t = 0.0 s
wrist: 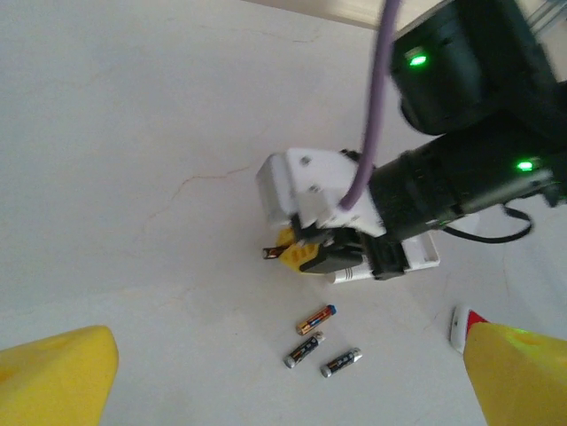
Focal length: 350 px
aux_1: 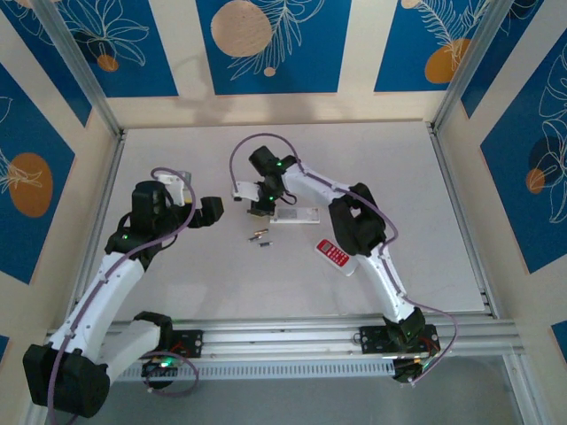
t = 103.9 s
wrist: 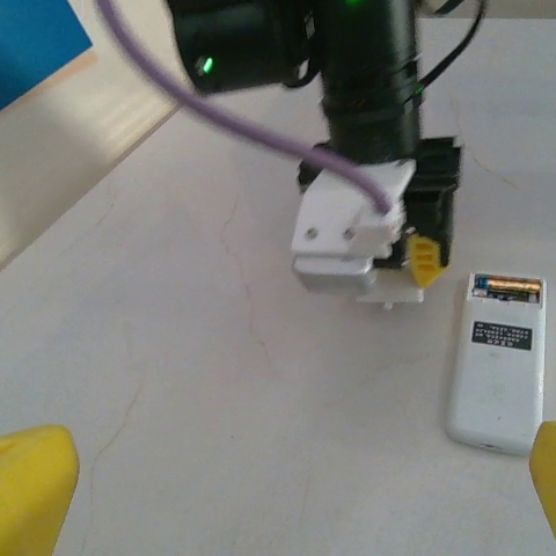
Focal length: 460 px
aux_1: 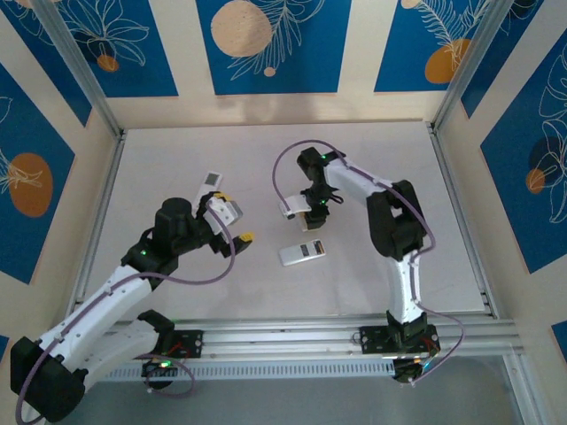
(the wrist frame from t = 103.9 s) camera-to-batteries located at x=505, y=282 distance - 0.335 m
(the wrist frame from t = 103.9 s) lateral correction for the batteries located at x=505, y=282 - 0.152 m right
